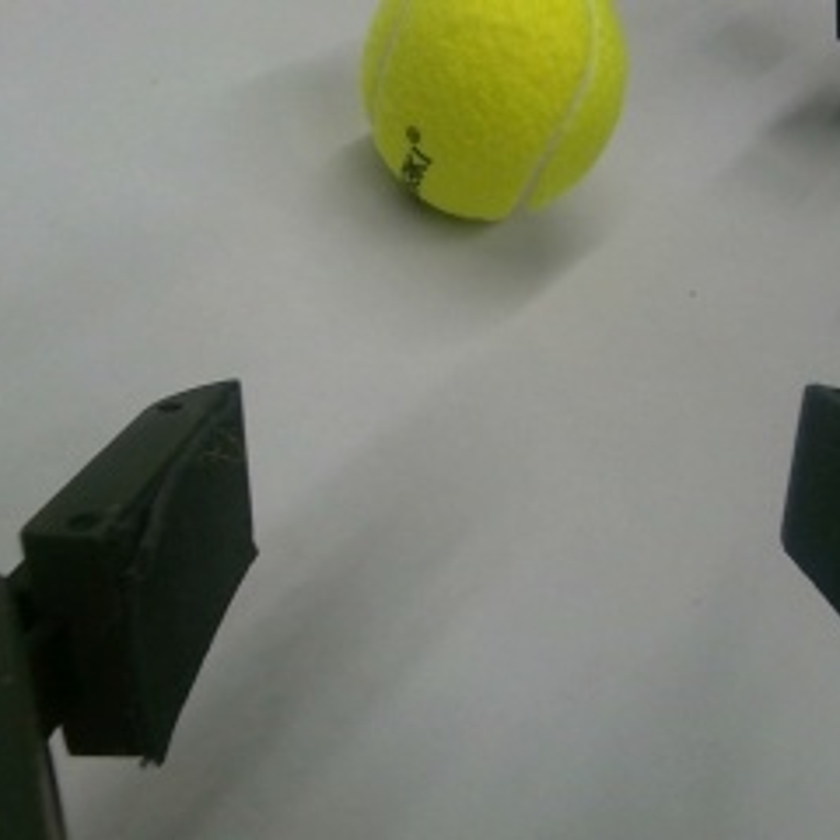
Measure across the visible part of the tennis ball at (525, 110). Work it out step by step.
Actual size ≈ 5.9 cm
Edge pixels: (369, 110), (617, 110)
Apparent size = 617 - 369 = 248 px
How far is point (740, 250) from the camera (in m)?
0.242
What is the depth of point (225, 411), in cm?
9.2
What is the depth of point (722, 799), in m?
0.147
